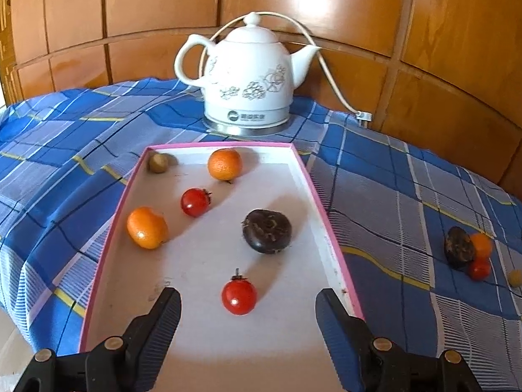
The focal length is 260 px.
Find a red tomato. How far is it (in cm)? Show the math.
Pixel: (195, 201)
Edge pixels: (180, 202), (210, 202)
Apparent size = 210 − 180 = 30 px
Real size ≈ 3.0 cm
Distance = focal length × real size / apparent size = 260 × 3.0 / 30 = 26.0 cm
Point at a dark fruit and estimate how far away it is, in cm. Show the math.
Pixel: (267, 231)
Edge pixels: (242, 231), (291, 231)
Apparent size = 291 − 242 = 49 px
Real size ≈ 4.2 cm
Distance = focal length × real size / apparent size = 260 × 4.2 / 49 = 22.3 cm
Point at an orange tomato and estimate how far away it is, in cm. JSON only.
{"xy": [146, 227], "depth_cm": 20.6}
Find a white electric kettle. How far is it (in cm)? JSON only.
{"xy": [249, 79], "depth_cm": 33.0}
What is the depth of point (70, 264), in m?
0.204
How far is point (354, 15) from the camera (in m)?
0.349
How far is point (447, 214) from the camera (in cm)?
30.5
